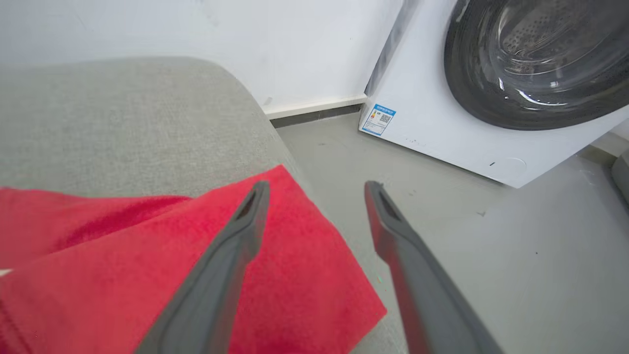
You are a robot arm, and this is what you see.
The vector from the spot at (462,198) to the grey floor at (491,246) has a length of 6.4 in.
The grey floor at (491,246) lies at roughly 27.3 in from the camera.
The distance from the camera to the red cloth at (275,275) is 6.0 in.
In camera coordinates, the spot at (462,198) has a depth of 30.6 in.
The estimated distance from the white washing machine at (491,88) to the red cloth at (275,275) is 26.8 in.
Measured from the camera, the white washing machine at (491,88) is 22.5 in away.
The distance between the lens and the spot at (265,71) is 23.2 in.
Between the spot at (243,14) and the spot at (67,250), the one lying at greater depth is the spot at (243,14).
